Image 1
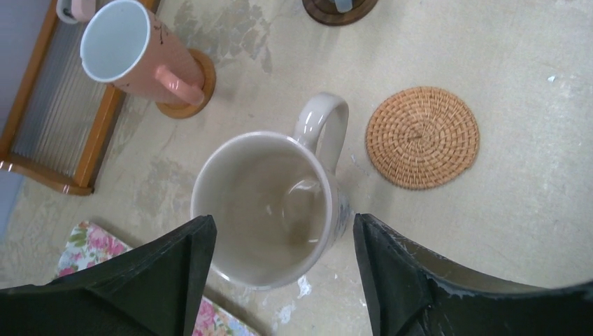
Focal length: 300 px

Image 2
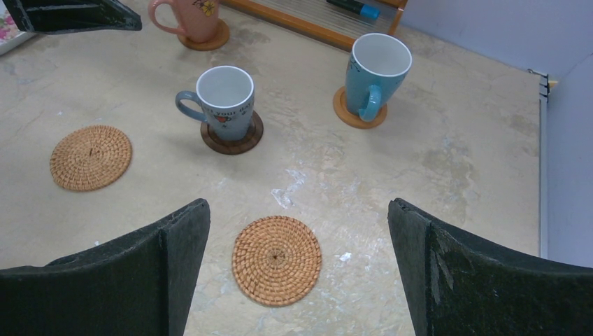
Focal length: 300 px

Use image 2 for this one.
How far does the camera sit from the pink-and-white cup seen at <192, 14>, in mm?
Roughly 459 mm.
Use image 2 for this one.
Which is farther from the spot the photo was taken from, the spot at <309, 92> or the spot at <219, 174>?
It's the spot at <309, 92>.
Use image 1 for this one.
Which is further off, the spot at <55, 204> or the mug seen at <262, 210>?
My answer is the spot at <55, 204>.
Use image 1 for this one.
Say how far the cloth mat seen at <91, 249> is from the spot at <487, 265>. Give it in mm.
Straight line: 451 mm.
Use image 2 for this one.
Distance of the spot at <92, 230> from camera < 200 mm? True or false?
False.
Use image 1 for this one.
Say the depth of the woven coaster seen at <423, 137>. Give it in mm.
Close to 280 mm.
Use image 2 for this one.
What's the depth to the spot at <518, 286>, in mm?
About 61 mm.
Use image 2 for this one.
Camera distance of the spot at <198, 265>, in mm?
The camera is 132 mm from the spot at <198, 265>.
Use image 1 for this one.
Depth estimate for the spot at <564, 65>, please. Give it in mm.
258 mm.
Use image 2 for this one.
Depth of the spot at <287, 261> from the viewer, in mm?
It's about 362 mm away.
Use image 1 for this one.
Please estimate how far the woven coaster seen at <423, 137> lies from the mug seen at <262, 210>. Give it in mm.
About 162 mm, straight-line.
